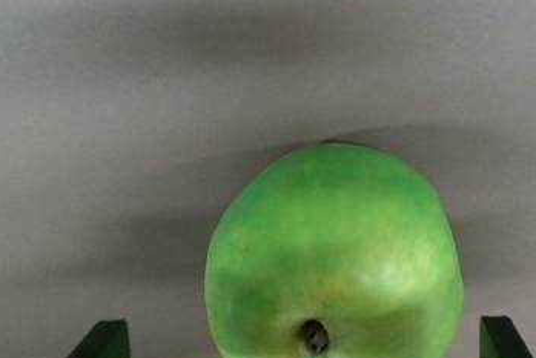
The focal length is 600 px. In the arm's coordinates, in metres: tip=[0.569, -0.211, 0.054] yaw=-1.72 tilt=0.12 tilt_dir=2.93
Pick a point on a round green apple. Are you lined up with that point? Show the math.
Round green apple: pixel (335, 286)
Going straight down, the gripper lands at: (305, 329)
Error right in the picture ≈ 0.009 m
Error up in the picture ≈ 0.015 m
Picture right, in the arm's axes = (cos(yaw), sin(yaw)) = (cos(-1.72), sin(-1.72)) = (-0.149, -0.989)
Picture up, in the arm's axes = (-sin(yaw), cos(yaw)) = (0.989, -0.149)
Move = error right × picture right + error up × picture up = 0.009 × (-0.149, -0.989) + 0.015 × (0.989, -0.149) = (0.013, -0.011) m
New position = tip + move = (0.569, -0.211) + (0.013, -0.011) = (0.582, -0.222) m
Distance to move = √(0.013² + (-0.011)²) = 0.017 m
Lined up (within 0.02 m)? 0.017 < 0.02, so yes
